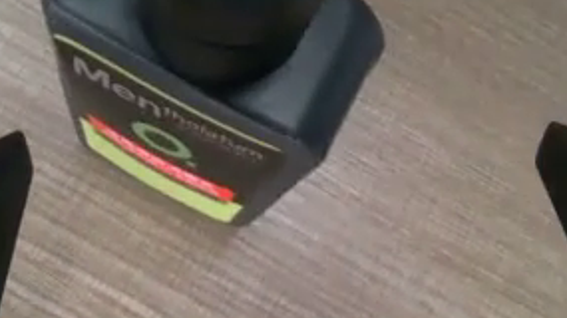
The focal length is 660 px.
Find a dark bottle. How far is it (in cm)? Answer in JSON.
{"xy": [217, 38], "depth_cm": 9.9}
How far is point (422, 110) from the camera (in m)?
0.231
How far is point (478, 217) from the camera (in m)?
0.227
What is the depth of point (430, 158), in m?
0.228
